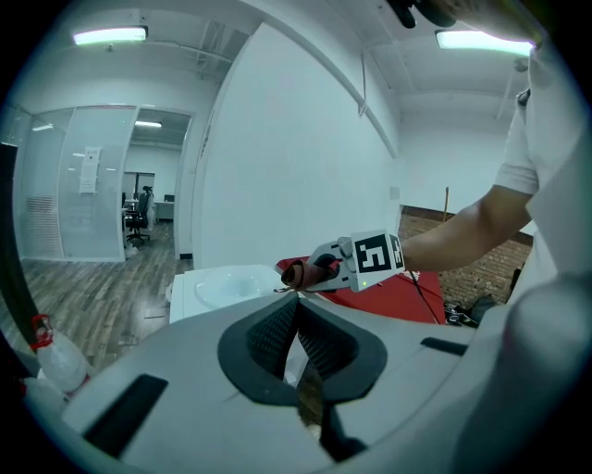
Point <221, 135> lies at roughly 43 cm from the camera.
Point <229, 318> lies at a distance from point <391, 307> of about 61 cm.
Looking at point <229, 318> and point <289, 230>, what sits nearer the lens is point <229, 318>.
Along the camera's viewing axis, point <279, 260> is 76 cm out.
